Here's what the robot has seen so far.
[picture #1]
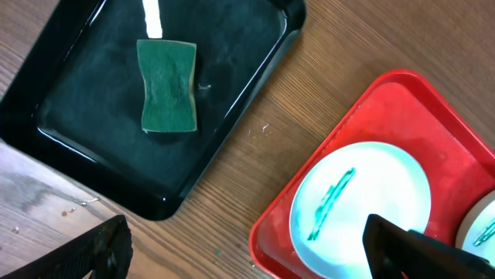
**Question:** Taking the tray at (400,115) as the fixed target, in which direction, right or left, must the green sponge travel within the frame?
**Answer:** right

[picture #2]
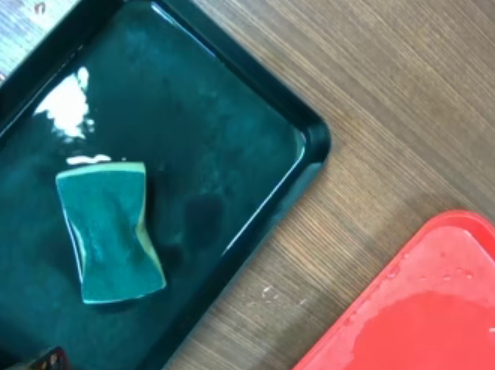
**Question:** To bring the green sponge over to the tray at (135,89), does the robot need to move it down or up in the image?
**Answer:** up

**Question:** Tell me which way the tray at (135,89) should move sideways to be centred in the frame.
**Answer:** right

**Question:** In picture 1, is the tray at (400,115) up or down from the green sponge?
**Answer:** down

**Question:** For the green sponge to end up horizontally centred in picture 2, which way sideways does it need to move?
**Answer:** right

